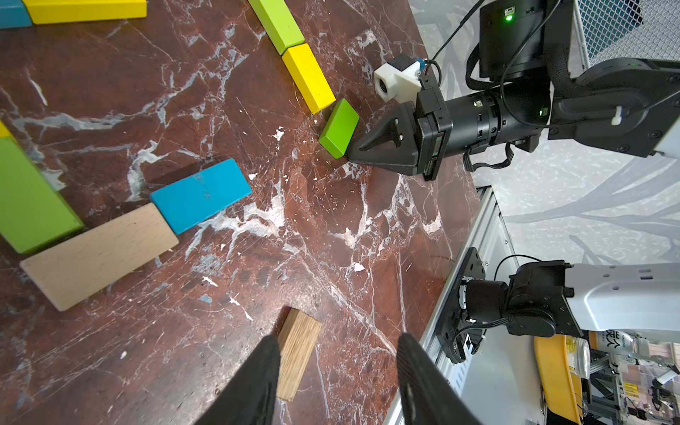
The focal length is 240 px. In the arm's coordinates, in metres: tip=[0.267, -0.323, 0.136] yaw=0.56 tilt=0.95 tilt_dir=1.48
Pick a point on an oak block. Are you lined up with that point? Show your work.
Oak block: at (298, 353)
Where the gripper would land, going straight down: (237, 310)
Gap right in the picture ≈ 0.048 m
Gap up in the picture ≈ -0.035 m
Picture right, in the arm's axes = (cos(yaw), sin(yaw)) = (cos(0.56), sin(0.56)) = (0.847, 0.531)
Picture up, in the arm's axes = (-sin(yaw), cos(yaw)) = (-0.531, 0.847)
Move = gap right × picture right + gap up × picture up = 0.048 × (0.847, 0.531) + (-0.035) × (-0.531, 0.847) = (0.059, -0.004) m
Goal = tip + move = (0.267, -0.323) + (0.059, -0.004) = (0.326, -0.327) m
Distance to move = √(0.059² + (-0.004)²) = 0.059 m
Lined up (within 0.02 m)? 0.059 ≥ 0.02, so no
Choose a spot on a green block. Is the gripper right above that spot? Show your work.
Green block: at (338, 128)
Where the gripper would land, going straight down: (237, 310)
Gap right in the picture ≈ 0.086 m
Gap up in the picture ≈ 0.174 m
Picture right, in the arm's axes = (cos(yaw), sin(yaw)) = (cos(0.56), sin(0.56)) = (0.847, 0.531)
Picture up, in the arm's axes = (-sin(yaw), cos(yaw)) = (-0.531, 0.847)
Move = gap right × picture right + gap up × picture up = 0.086 × (0.847, 0.531) + 0.174 × (-0.531, 0.847) = (-0.020, 0.193) m
Goal = tip + move = (0.267, -0.323) + (-0.020, 0.193) = (0.247, -0.130) m
Distance to move = √((-0.020)² + 0.193²) = 0.194 m
Lined up (within 0.02 m)? 0.194 ≥ 0.02, so no
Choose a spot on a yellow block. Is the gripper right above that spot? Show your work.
Yellow block: at (308, 77)
Where the gripper would land, going straight down: (237, 310)
Gap right in the picture ≈ 0.044 m
Gap up in the picture ≈ 0.212 m
Picture right, in the arm's axes = (cos(yaw), sin(yaw)) = (cos(0.56), sin(0.56)) = (0.847, 0.531)
Picture up, in the arm's axes = (-sin(yaw), cos(yaw)) = (-0.531, 0.847)
Move = gap right × picture right + gap up × picture up = 0.044 × (0.847, 0.531) + 0.212 × (-0.531, 0.847) = (-0.075, 0.203) m
Goal = tip + move = (0.267, -0.323) + (-0.075, 0.203) = (0.192, -0.120) m
Distance to move = √((-0.075)² + 0.203²) = 0.216 m
Lined up (within 0.02 m)? 0.216 ≥ 0.02, so no
